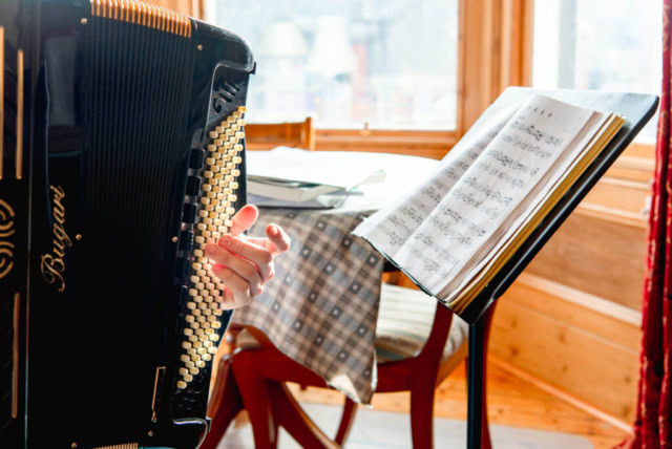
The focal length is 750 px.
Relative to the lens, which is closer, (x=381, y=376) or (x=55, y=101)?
(x=55, y=101)

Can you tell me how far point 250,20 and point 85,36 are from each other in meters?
2.23

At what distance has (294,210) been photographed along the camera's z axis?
145 centimetres

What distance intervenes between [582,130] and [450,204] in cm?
19

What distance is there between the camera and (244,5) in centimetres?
294

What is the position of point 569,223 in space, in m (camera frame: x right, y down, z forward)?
(0.74, 0.00, 2.35)

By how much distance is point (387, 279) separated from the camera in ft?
7.13

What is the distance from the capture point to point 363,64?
114 inches

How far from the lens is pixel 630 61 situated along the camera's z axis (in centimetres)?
223

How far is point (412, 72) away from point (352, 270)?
5.25 ft

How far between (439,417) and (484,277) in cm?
147

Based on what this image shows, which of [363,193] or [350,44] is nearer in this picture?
[363,193]

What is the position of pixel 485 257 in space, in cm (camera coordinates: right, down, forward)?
(18, 4, 88)

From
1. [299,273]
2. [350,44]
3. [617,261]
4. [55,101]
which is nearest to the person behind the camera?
[55,101]

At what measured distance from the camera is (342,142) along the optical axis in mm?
2869

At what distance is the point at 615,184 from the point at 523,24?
687mm

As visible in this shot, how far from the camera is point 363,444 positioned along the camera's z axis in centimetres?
207

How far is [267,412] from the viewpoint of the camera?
63.1 inches

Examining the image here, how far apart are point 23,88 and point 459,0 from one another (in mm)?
2148

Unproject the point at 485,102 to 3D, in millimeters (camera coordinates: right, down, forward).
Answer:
(531, -434, 2652)

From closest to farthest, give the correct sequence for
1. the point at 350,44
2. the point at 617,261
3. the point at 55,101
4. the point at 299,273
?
the point at 55,101
the point at 299,273
the point at 617,261
the point at 350,44

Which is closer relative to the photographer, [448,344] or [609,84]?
[448,344]

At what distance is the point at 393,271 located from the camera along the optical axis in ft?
5.01
